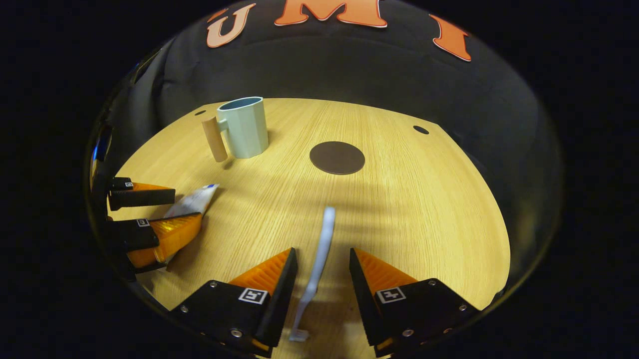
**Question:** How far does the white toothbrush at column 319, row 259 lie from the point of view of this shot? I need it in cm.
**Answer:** 13.9 centimetres

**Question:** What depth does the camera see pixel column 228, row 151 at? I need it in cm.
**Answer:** 25.8 centimetres

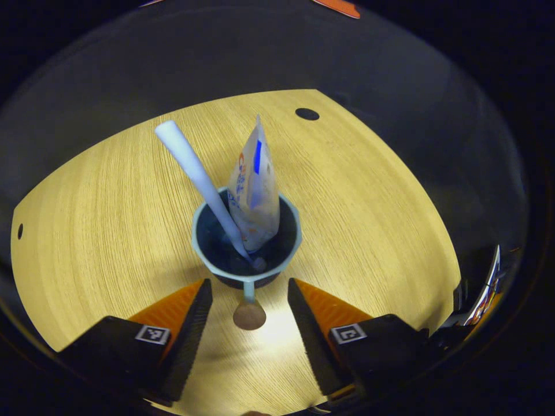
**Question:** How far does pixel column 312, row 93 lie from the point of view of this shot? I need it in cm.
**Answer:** 44.4 centimetres

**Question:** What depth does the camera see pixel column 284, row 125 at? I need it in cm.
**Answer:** 35.3 centimetres

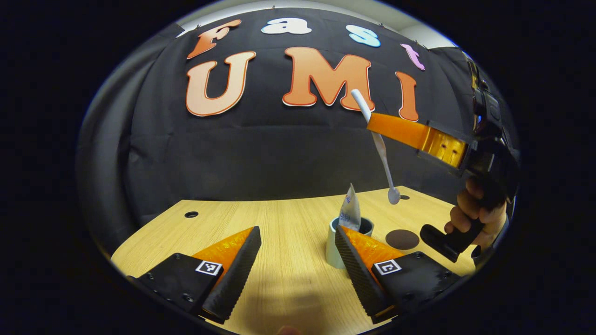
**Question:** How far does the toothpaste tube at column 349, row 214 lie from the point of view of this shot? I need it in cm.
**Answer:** 26.6 centimetres

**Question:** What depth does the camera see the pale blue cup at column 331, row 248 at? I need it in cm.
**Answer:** 26.7 centimetres

